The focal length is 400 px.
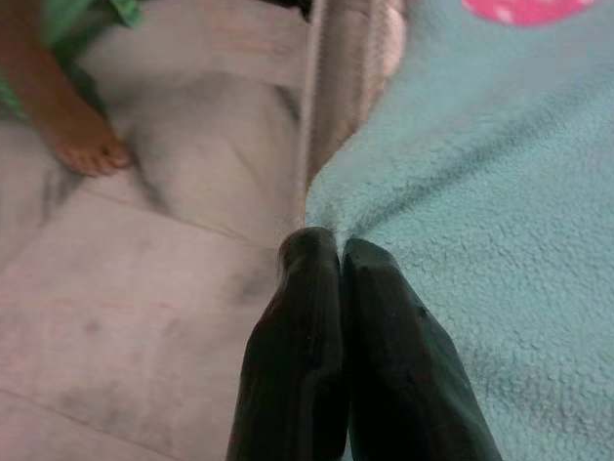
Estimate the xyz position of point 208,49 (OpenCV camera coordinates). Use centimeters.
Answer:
(-20.8, -38.1, 82.9)

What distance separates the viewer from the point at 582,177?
114 mm

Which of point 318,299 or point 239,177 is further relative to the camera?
point 239,177

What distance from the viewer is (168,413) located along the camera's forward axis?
0.528m

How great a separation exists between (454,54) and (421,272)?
0.274 feet

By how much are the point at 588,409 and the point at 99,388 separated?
1.974 ft

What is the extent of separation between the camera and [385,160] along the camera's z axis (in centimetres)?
10.7

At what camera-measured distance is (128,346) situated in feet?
1.849

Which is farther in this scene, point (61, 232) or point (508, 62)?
point (61, 232)

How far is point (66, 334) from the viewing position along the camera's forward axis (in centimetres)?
57.2

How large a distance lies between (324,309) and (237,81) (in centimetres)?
80.7

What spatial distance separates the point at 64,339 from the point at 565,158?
64.7 centimetres

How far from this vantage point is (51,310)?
58.6 centimetres

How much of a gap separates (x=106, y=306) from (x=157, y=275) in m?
0.084

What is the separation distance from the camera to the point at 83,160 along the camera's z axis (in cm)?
67.4

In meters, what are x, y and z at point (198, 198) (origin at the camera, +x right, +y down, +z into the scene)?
(-0.179, -0.052, 0.655)

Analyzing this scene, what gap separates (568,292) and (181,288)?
556 millimetres

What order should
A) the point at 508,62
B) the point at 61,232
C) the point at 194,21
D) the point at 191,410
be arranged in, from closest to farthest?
1. the point at 508,62
2. the point at 191,410
3. the point at 61,232
4. the point at 194,21

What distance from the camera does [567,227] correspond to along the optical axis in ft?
0.354

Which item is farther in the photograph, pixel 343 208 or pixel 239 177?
pixel 239 177

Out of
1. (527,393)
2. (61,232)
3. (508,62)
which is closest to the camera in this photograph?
(527,393)

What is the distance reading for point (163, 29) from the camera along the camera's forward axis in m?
0.854

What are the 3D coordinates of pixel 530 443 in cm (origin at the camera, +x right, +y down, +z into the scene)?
(4.9, 4.6, 8.6)
